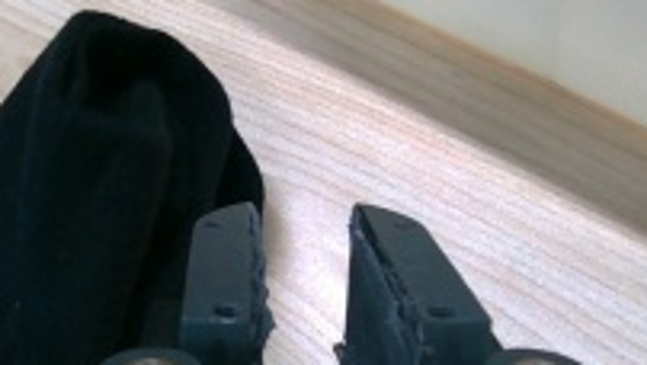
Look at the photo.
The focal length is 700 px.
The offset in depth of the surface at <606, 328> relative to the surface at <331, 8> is -0.056 meters.
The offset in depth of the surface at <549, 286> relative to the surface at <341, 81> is -0.036 meters.
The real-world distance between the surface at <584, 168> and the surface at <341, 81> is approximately 0.064 meters.
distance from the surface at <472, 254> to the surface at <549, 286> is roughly 0.017 meters
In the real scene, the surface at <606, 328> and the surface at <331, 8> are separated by 0.112 meters, point to point.
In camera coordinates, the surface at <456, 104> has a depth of 0.181 meters.
